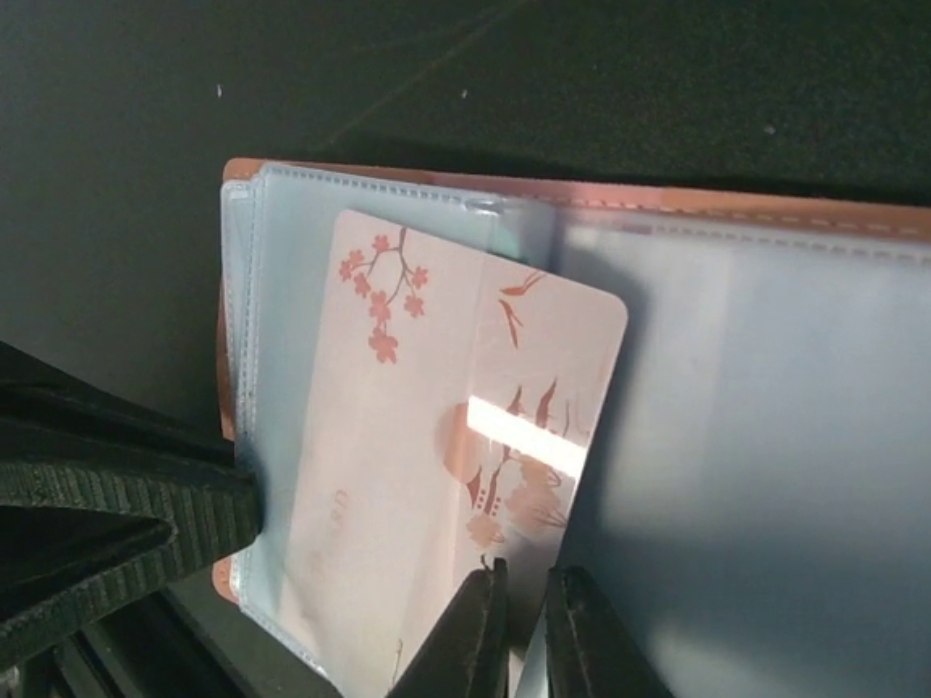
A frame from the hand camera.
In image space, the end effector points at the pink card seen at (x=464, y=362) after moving up.
